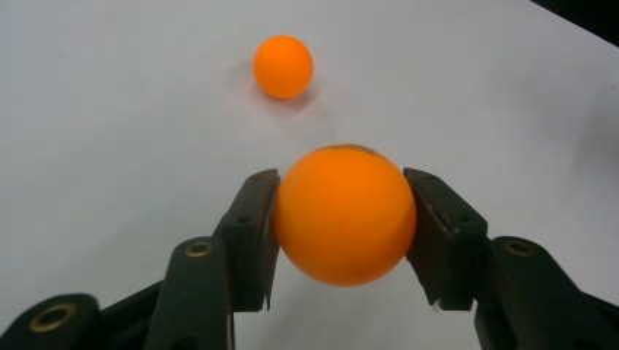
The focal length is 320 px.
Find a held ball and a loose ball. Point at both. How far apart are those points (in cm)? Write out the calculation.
Held ball: at (346, 215), depth: about 6.7 cm
Loose ball: at (283, 66), depth: about 19.6 cm
Difference in the image plane: about 7.9 cm
Depth difference = 19.6 - 6.7 = 12.9 cm
Straight-line distance = sqrt(difference in the image plane^2 + depth difference^2) = sqrt(7.9^2 + 12.9^2) = 15.1 cm
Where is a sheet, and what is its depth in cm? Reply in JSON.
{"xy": [110, 146], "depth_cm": 17.9}
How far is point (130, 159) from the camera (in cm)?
17.7
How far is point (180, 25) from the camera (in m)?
0.24
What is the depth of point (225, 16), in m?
0.26
